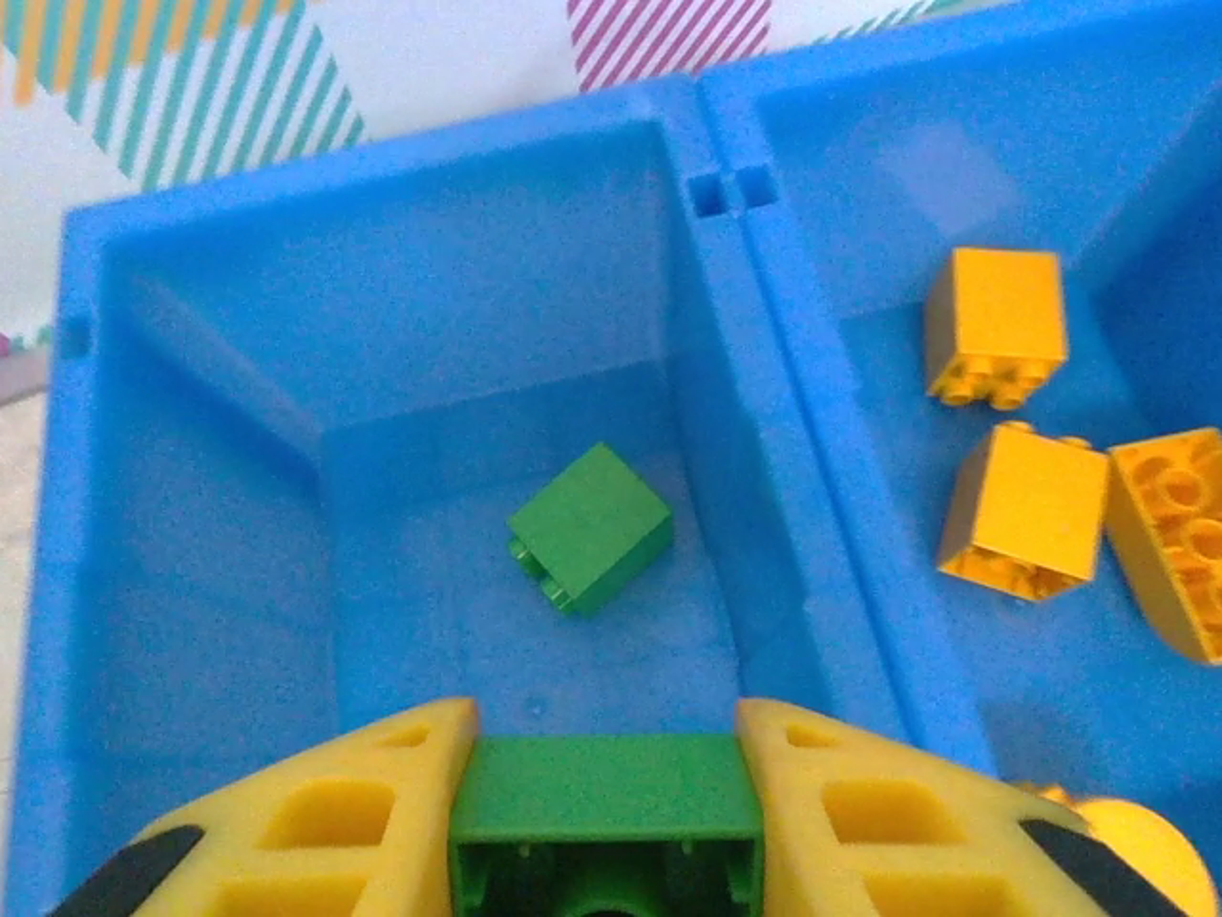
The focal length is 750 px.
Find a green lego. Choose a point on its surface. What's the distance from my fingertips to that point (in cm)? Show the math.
Where the fingertips would meet: pixel (606, 744), depth ≈ 9.3 cm
Green lego: pixel (596, 526), depth ≈ 21.8 cm
Ahead = object depth - fingertip depth = 21.8 - 9.3 = 12.5 cm
Right of the fingertips ≈ -0.2 cm
Down from the fingertips ≈ -1.6 cm
Distance = √(ahead² + right² + down²) = √(12.5² + (-0.2)² + (-1.6)²) = 12.6 cm
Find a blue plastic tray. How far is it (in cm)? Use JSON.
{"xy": [1033, 125], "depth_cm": 19.5}
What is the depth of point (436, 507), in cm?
25.7
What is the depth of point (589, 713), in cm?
22.9
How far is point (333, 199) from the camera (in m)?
0.180
